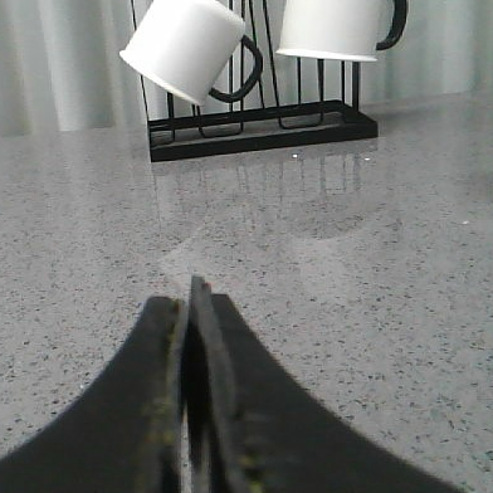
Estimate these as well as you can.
width of the HOME mug @ (189, 33) in scene: 87 mm
real length of the HOME mug @ (189, 33): 125 mm
